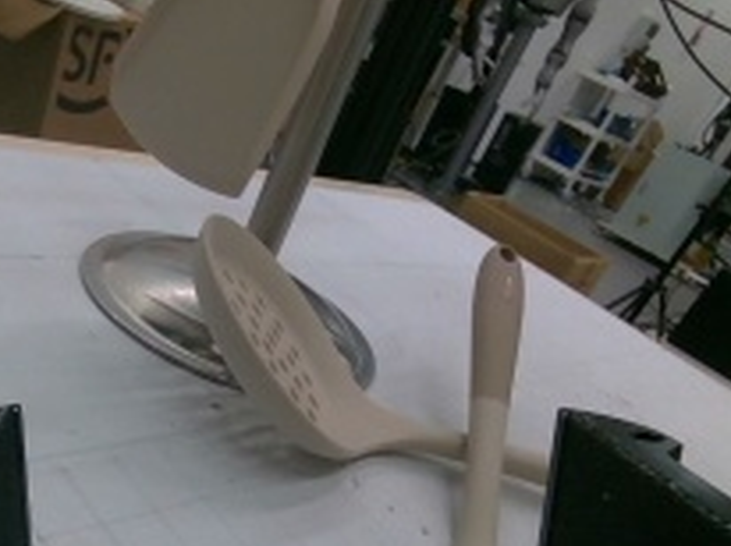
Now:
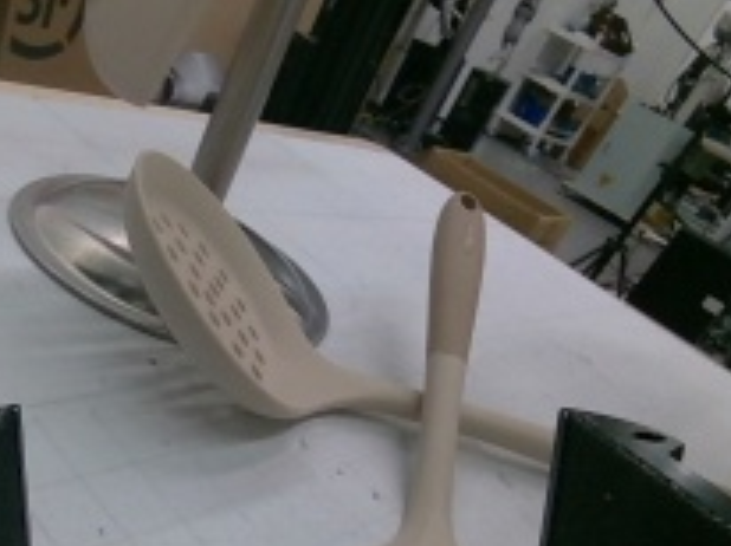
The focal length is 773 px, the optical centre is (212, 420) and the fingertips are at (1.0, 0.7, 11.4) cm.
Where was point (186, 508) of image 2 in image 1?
[252, 540]
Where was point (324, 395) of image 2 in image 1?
[374, 436]
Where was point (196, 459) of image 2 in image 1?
[259, 495]
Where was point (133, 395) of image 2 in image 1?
[199, 437]
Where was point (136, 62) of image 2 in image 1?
[220, 150]
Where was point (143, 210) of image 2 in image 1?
[211, 268]
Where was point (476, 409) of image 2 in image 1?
[518, 450]
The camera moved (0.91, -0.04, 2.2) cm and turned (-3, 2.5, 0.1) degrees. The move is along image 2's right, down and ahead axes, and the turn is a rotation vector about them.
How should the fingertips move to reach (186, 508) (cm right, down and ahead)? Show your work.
Match in image 1: (252, 540)
Lens distortion: small
Corrected for the turn = (252, 540) rotated by (3, -2.5, -0.1) degrees = (218, 499)
Shift in x = 218 - 186 = 32 px
Pixels from centre = 218 - 212 = 6 px
Depth = (focal length × move right - pixels from centre × move ahead) / shift = (773 × 0.91 - 6 × 2.2) / 32 = (703.43 - 13.2) / 32 = 690.23 / 32 = 21.6 cm
Right of the camera = (x - centre x) × depth / focal length = (186 - 212) × 21.6 / 773 = -0.7 cm
Down from the camera = (y - centre y) × depth / focal length = (508 - 420) × 21.6 / 773 = 2.5 cm
From the fingertips = (right, down, depth) - fingertips = (-0.7, 2.5, 21.6) - (1.0, 0.7, 11.4) = (-1.7, 1.8, 10.2) cm
Is that point where the fingertips would close? no
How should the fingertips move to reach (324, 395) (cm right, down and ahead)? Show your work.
Match in image 1: (374, 436)
Lens distortion: small
Corrected for the turn = (374, 436) rotated by (3, -2.5, -0.1) degrees = (339, 395)
Shift in x = 339 - 324 = 15 px
Pixels from centre = 339 - 212 = 127 px
Depth = (focal length × move right - pixels from centre × move ahead) / shift = (773 × 0.91 - 127 × 2.2) / 15 = (703.43 - 279.4) / 15 = 424.03 / 15 = 28.3 cm
Right of the camera = (x - centre x) × depth / focal length = (324 - 212) × 28.3 / 773 = 4.1 cm
Down from the camera = (y - centre y) × depth / focal length = (395 - 420) × 28.3 / 773 = -0.9 cm
From the fingertips = (right, down, depth) - fingertips = (4.1, -0.9, 28.3) - (1.0, 0.7, 11.4) = (3.1, -1.6, 16.9) cm
Is that point where the fingertips would close? no
